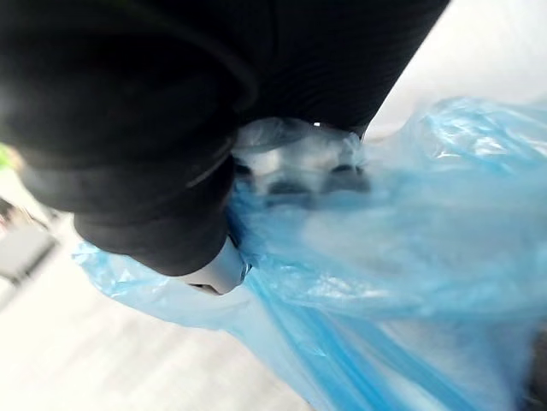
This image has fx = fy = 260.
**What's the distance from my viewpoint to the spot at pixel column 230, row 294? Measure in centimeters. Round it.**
14 centimeters

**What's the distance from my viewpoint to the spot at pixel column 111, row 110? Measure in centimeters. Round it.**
4 centimeters

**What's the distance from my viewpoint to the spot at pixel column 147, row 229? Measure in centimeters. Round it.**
6 centimeters

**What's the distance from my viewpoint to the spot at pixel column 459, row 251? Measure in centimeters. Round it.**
13 centimeters

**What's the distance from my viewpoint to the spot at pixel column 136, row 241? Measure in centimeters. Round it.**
6 centimeters

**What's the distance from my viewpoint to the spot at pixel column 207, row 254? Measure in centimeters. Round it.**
7 centimeters

